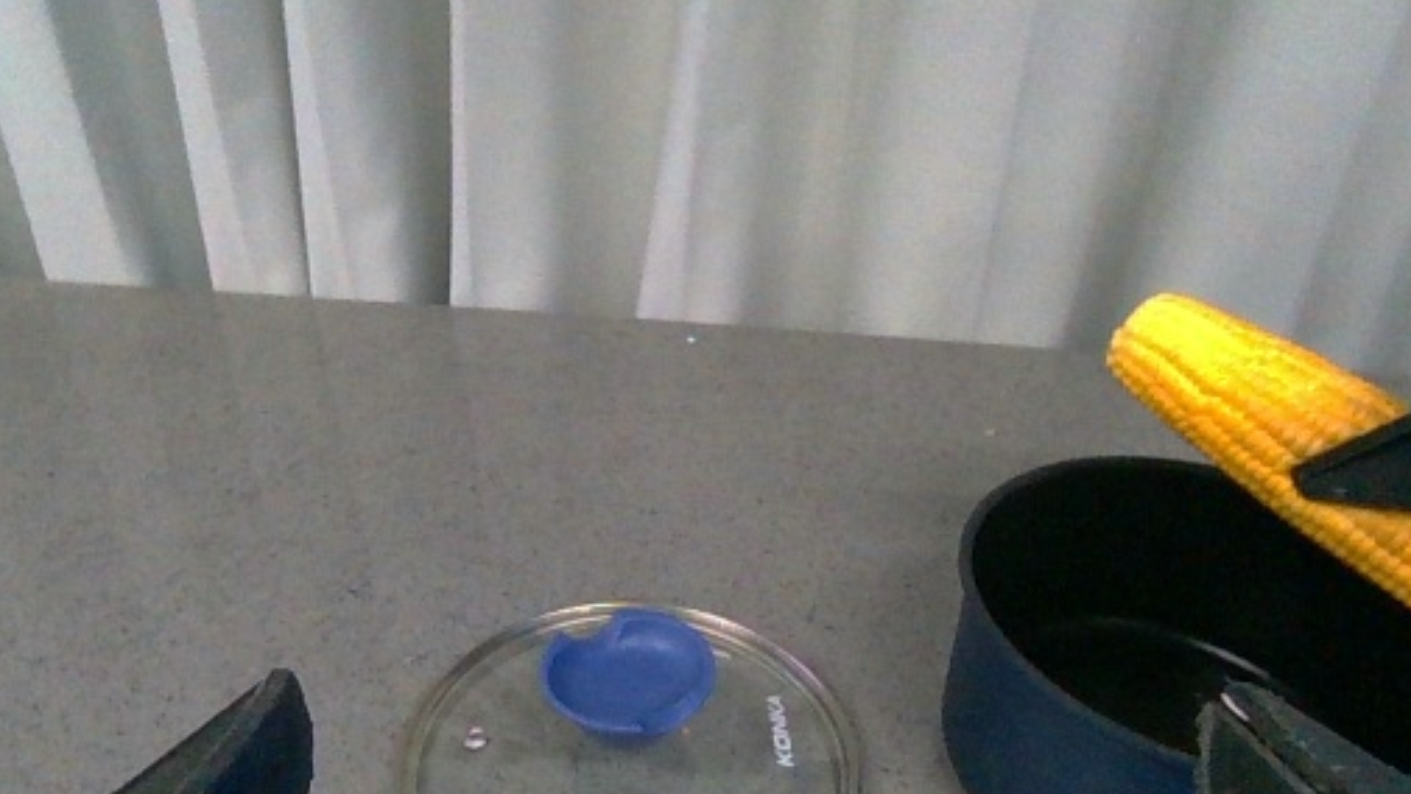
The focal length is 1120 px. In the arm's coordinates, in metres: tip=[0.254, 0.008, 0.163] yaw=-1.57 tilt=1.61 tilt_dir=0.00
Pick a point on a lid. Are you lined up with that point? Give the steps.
Lid: at (632, 775)
Where the gripper would land, going straight down: below the picture
Offset right in the picture ~ -0.006 m
Offset up in the picture ~ 0.235 m
Picture right, in the arm's axes = (cos(yaw), sin(yaw)) = (cos(-1.57), sin(-1.57)) = (0.001, -1.000)
Picture up, in the arm's axes = (-sin(yaw), cos(yaw)) = (1.000, 0.001)
Move = offset right * picture right + offset up * picture up = -0.006 * (0.001, -1.000) + 0.235 * (1.000, 0.001) = (0.235, 0.006) m
Goal = tip + move = (0.254, 0.008) + (0.235, 0.006) = (0.489, 0.014) m
Distance to move = sqrt(0.235**2 + 0.006**2) = 0.235 m
Lined up (within 0.02 m)? 0.235 >= 0.02, so no
